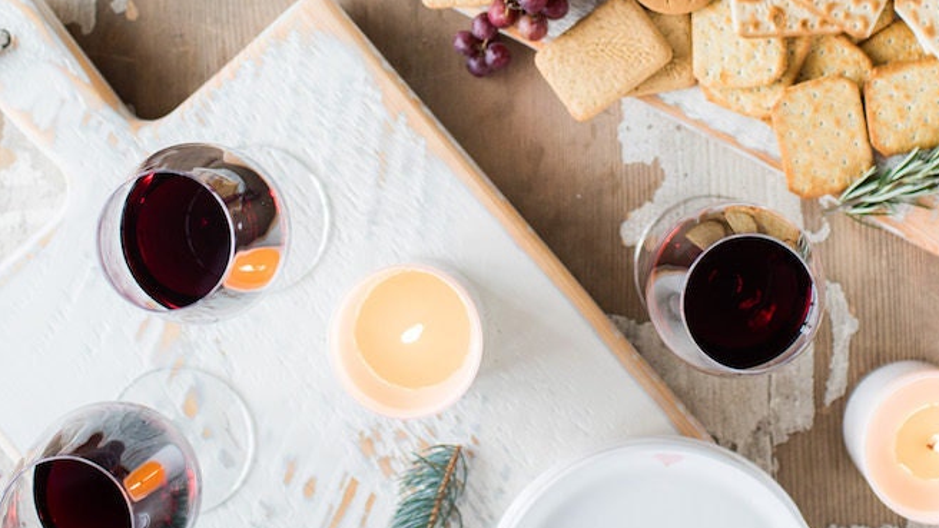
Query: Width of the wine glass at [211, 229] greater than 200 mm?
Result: no
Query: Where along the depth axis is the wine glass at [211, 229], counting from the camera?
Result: It's roughly 77.9 cm from the lens.
